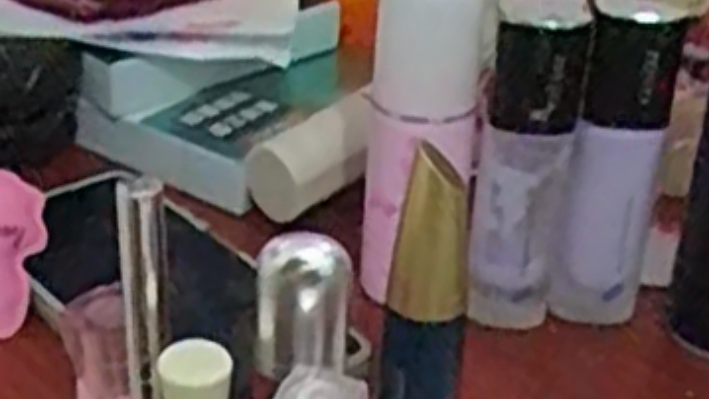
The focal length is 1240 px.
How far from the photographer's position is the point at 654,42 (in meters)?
0.421

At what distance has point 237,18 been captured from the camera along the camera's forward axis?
57.8cm

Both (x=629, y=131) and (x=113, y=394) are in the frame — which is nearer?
(x=113, y=394)

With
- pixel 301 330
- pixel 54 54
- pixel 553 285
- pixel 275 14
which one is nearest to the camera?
pixel 301 330

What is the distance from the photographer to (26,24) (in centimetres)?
52.6

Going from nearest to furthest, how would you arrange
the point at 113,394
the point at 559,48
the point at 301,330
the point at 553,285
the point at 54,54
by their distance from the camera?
the point at 301,330 → the point at 113,394 → the point at 559,48 → the point at 553,285 → the point at 54,54

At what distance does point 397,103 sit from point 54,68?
172 mm

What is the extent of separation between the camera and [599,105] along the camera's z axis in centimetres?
42.8

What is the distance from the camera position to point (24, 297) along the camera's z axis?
0.442 metres

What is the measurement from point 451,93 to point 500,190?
0.128ft

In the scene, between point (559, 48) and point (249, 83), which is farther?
point (249, 83)

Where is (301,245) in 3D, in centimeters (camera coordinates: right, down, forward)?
(-1.4, 1.2, 31.4)

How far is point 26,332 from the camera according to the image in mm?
442

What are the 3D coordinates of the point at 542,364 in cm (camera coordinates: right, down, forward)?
(7.0, 6.2, 46.9)

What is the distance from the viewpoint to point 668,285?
468 millimetres

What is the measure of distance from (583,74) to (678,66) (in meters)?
0.034

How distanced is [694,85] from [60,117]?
0.270 meters

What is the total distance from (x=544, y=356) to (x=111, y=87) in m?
0.217

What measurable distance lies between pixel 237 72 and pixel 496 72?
0.561 ft

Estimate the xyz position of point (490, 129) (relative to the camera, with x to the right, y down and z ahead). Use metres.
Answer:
(0.047, -0.024, 0.436)

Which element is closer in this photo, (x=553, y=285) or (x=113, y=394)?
(x=113, y=394)

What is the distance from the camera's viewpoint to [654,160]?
0.444 m

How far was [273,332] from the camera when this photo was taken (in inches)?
12.73
